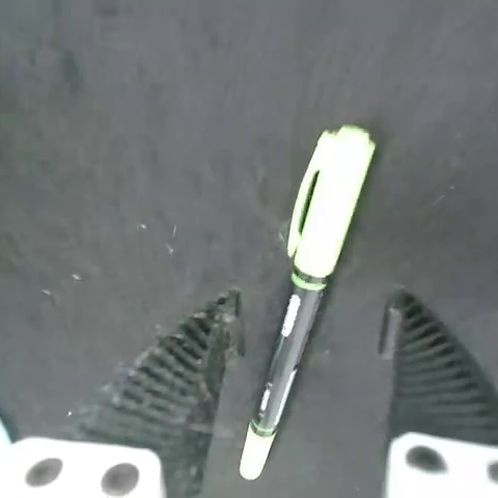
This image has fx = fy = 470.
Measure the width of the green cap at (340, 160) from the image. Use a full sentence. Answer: Side to side, the width of the green cap at (340, 160) is about 1.7 cm.
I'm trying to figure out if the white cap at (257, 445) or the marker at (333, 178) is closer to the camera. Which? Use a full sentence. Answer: When the white cap at (257, 445) and the marker at (333, 178) are compared by distance to the camera, the closer is the marker.
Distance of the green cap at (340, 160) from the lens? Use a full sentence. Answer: From where the picture was taken, the green cap at (340, 160) is about 12.0 cm away.
